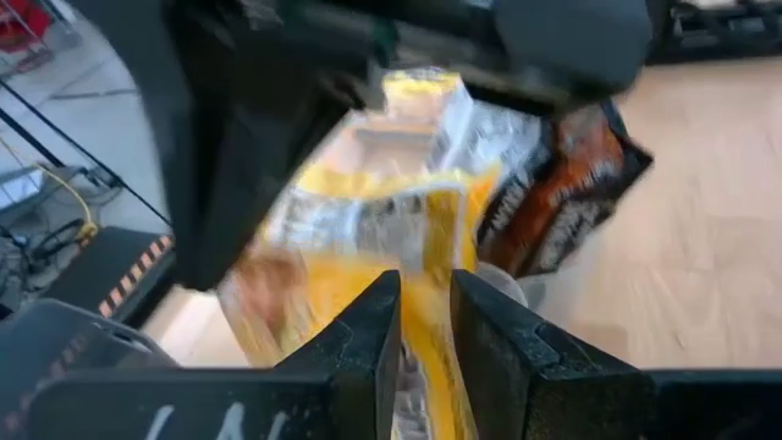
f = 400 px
(1) Measure how far the dark brown packet seen at (562, 183) is from the gripper's fingertips.
A) 0.09 m B) 0.05 m
Solution: A) 0.09 m
